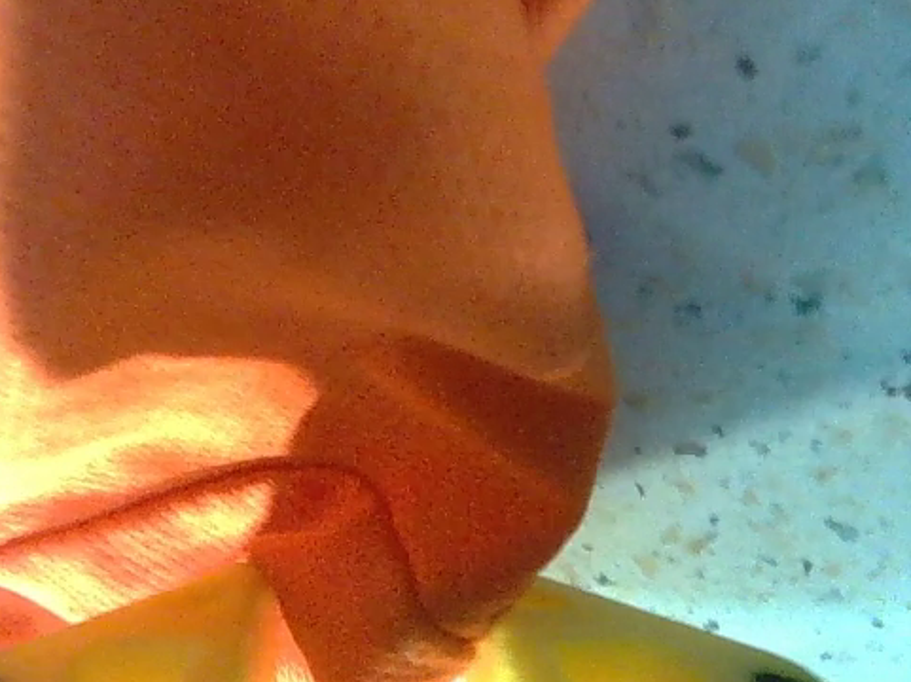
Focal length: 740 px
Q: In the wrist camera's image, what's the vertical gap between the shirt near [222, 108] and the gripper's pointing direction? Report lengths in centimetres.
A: 5.9 up
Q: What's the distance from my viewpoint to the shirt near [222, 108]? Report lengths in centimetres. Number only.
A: 7.3
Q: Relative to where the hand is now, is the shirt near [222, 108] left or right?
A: left
